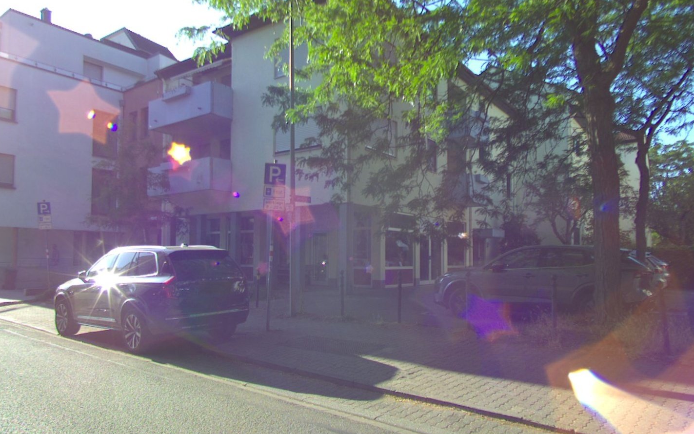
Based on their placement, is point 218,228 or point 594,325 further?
point 218,228

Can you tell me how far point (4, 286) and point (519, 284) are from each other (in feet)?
70.9

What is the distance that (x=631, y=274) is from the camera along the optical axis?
9.00 meters

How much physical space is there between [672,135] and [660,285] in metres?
13.9

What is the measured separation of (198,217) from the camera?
19.7m

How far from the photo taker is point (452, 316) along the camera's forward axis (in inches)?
456

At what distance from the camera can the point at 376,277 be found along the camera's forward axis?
670 inches

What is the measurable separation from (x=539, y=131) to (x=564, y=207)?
11.4 meters

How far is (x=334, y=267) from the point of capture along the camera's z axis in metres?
18.1

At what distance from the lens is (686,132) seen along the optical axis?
16.2 meters

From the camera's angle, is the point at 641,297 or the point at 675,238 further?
the point at 675,238

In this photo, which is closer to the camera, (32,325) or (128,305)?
(128,305)

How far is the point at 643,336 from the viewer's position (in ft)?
24.0

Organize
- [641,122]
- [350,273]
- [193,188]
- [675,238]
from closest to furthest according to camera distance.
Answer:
[641,122]
[350,273]
[193,188]
[675,238]

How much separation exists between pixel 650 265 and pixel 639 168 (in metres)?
40.4

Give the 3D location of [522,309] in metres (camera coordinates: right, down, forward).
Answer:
(3.58, 1.85, 10.08)

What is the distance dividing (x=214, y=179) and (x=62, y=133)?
10549 millimetres

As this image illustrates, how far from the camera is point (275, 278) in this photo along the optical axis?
1724 cm

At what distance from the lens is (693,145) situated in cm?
6269

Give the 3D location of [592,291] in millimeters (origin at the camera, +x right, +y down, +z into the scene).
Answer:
(4747, 1407, 9610)

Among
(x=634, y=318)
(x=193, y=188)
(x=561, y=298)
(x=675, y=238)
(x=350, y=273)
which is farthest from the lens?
(x=675, y=238)

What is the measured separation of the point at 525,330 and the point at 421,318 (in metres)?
2.48

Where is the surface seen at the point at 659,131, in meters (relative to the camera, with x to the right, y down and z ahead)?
(8.45, -2.22, 13.72)
